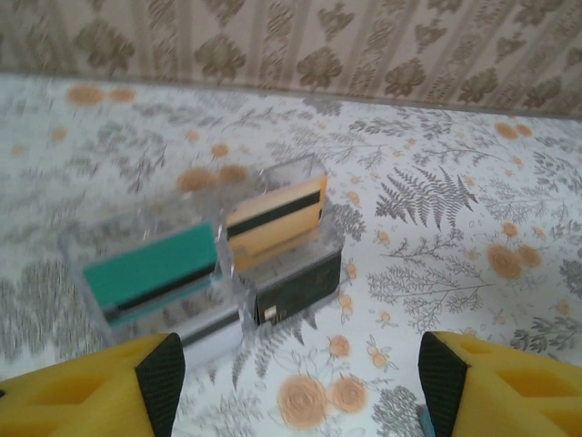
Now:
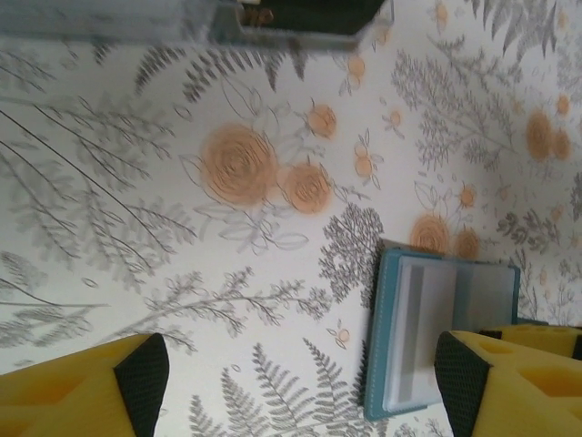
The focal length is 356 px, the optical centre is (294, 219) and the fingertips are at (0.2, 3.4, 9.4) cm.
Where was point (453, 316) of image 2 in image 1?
out of view
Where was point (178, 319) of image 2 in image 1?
out of view
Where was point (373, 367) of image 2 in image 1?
out of view
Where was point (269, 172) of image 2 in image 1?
[320, 395]
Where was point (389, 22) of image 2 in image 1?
[352, 263]
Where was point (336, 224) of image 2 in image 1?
[378, 409]
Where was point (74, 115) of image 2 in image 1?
[209, 415]
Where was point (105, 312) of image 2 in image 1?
out of view
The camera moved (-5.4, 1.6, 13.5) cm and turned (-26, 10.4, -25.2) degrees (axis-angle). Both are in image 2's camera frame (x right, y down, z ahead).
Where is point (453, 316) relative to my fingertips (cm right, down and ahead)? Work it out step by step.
In image 1: out of view, so can't triangulate
Depth ≈ 24.5 cm
Right of the camera ≈ 11.1 cm
Down from the camera ≈ 6.7 cm
From the fingertips = (right, down, depth) - fingertips = (11.1, 6.7, 24.5) - (0.2, 3.4, 9.4) = (10.9, 3.3, 15.1) cm
If I closed now, would that point be between the fingertips? no
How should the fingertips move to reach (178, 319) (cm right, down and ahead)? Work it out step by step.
In image 1: out of view, so can't triangulate
Depth ≈ 16.3 cm
Right of the camera = (x - centre x) · depth / focal length = (178 - 294) · 16.3 / 356 = -5.3 cm
Down from the camera = (y - centre y) · depth / focal length = (319 - 219) · 16.3 / 356 = 4.6 cm
From the fingertips = (right, down, depth) - fingertips = (-5.3, 4.6, 16.3) - (0.2, 3.4, 9.4) = (-5.5, 1.2, 6.9) cm
If I closed now, would that point be between the fingertips? no
